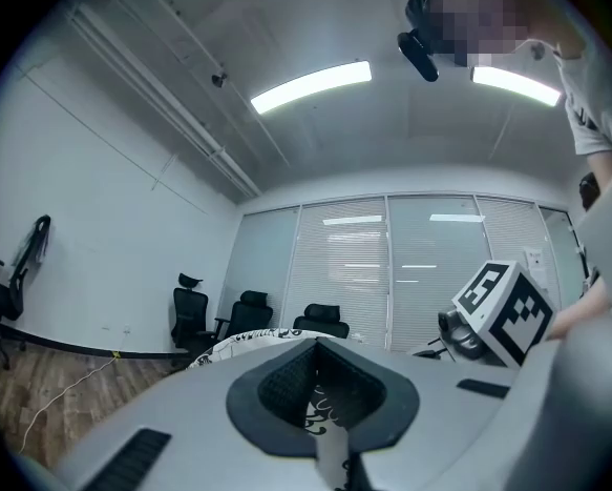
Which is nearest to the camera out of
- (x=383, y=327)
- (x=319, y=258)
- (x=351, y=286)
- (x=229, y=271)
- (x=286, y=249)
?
(x=383, y=327)

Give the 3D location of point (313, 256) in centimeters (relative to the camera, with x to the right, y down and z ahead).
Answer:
(7.9, 11.4, 170.7)

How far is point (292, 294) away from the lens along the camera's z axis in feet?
5.329

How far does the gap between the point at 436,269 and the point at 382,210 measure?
0.799 meters

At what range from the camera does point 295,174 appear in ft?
7.782

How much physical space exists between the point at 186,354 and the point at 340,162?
11.282ft

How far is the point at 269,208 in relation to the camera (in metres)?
2.261

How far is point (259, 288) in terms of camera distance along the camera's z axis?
71.86 inches

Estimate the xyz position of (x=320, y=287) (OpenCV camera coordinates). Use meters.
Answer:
(0.146, 0.419, 1.536)

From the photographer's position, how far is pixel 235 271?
82.63 inches

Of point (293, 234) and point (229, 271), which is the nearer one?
point (293, 234)

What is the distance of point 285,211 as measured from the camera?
7.031 ft

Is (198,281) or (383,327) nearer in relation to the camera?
(383,327)

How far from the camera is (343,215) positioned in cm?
175.8

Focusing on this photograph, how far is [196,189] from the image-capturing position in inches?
78.42

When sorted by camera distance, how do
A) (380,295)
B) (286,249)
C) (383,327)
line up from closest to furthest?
(383,327)
(380,295)
(286,249)

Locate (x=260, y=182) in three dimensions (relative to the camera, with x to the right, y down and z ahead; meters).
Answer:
(-0.788, -1.107, 2.649)

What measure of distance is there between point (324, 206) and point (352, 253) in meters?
0.706

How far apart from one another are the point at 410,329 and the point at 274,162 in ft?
10.090

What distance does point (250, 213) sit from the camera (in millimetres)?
2423

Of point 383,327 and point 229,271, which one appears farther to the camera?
point 229,271

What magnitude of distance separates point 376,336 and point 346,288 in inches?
20.01

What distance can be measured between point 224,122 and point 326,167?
1.694 meters
